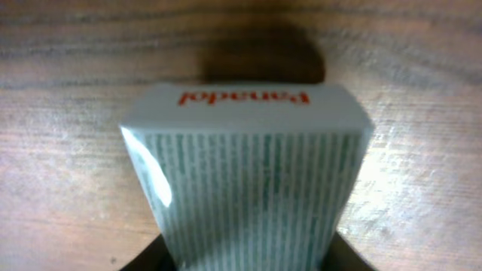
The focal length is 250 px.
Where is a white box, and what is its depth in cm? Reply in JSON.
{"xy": [246, 150], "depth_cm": 5.0}
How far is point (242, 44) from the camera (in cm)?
6.9
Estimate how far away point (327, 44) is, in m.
0.066
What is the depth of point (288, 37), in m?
0.066
